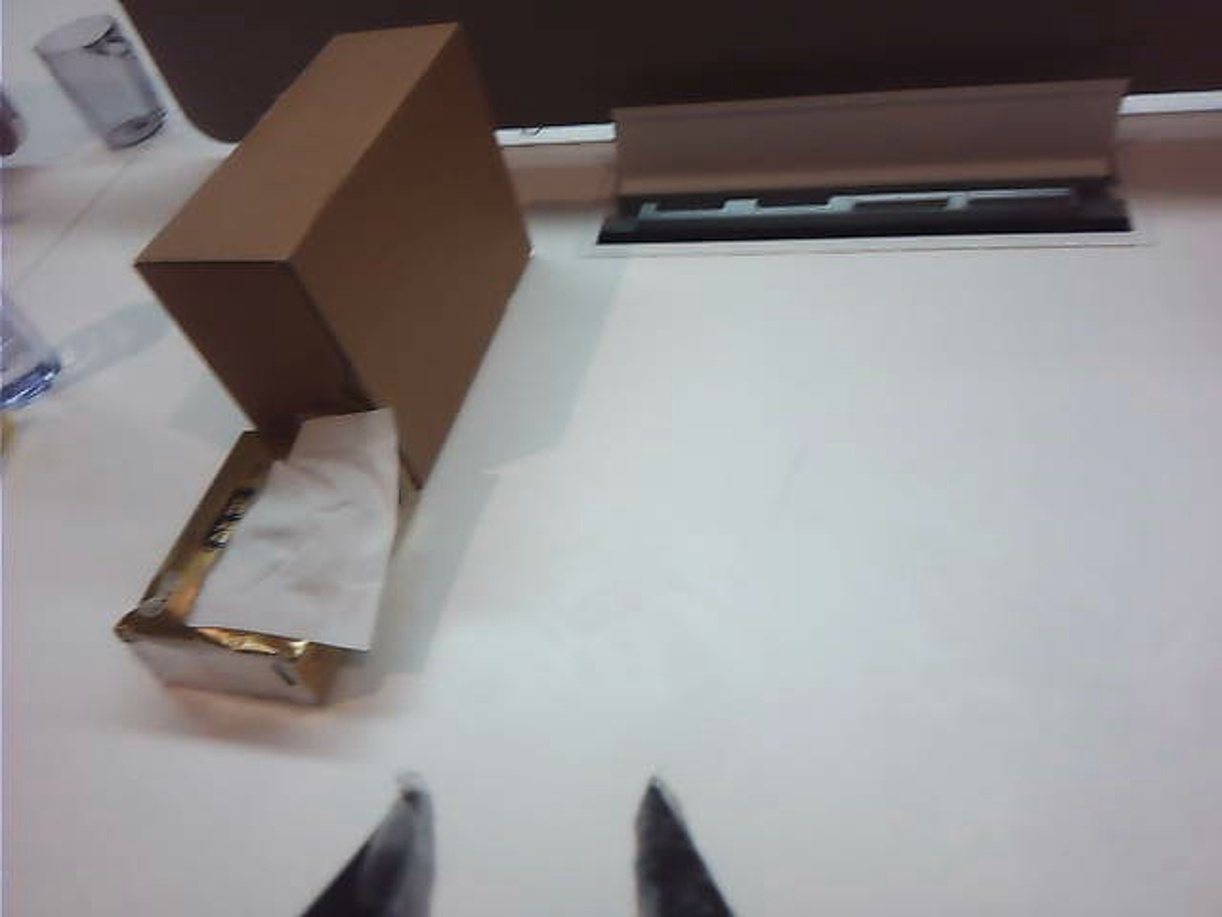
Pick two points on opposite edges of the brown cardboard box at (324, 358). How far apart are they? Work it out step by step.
True size ≈ 19.0 cm
Opposite edges: (146, 278), (454, 417)
Size in the image = √((454 - 146)² + (417 - 278)²) = 338 px
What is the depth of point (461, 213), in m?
0.559
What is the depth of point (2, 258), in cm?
79.9
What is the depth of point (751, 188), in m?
0.696
